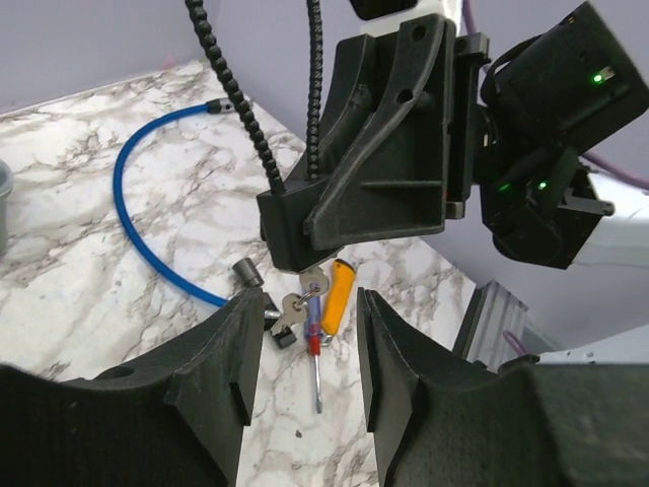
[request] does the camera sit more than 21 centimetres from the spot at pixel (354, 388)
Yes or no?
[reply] yes
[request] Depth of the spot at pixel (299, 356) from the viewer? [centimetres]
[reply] 52.0 centimetres
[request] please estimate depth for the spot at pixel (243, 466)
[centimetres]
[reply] 41.7 centimetres
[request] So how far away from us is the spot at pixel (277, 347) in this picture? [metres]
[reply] 0.514 metres
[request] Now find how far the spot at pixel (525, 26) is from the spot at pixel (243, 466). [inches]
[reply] 26.1 inches
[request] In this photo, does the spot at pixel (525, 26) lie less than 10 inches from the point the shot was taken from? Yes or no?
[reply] no
